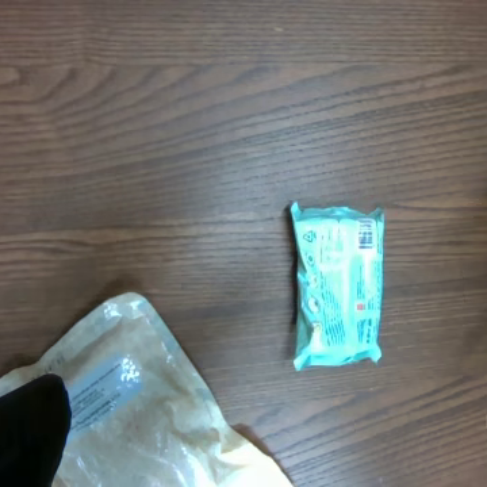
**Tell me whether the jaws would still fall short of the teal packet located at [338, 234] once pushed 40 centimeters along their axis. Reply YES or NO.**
NO.

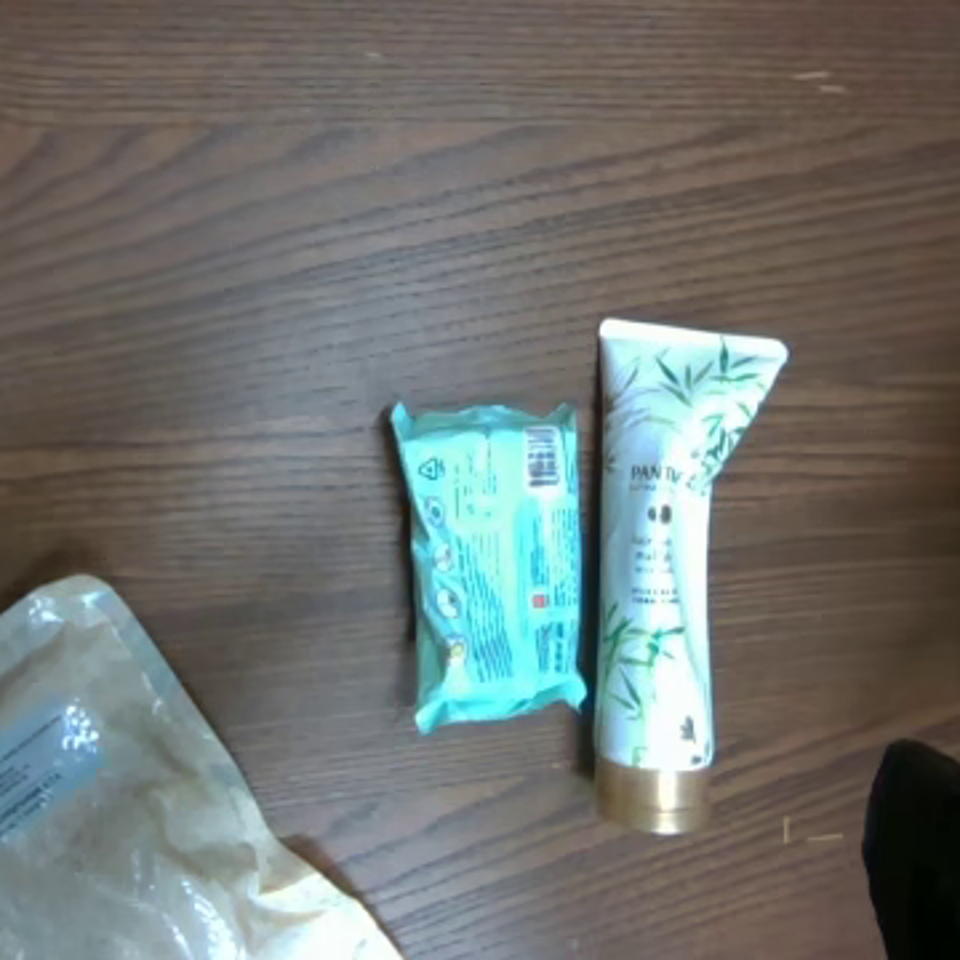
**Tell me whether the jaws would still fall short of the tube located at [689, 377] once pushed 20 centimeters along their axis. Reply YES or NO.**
YES.

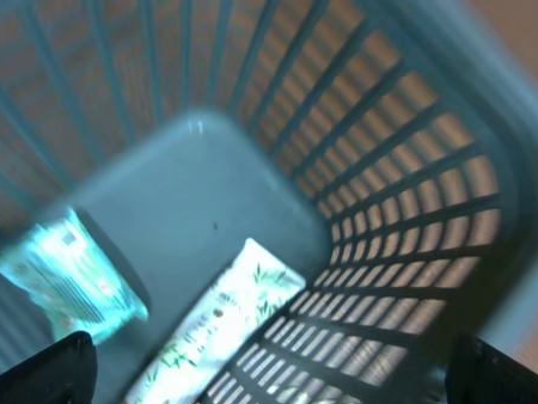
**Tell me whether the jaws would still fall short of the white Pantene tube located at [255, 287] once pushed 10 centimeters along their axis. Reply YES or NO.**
YES.

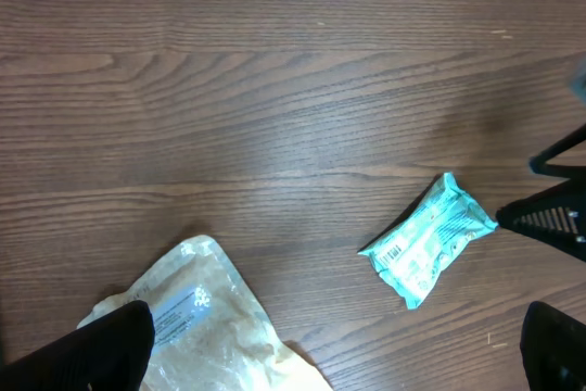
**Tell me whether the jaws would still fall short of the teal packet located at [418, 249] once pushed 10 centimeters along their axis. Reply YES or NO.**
YES.

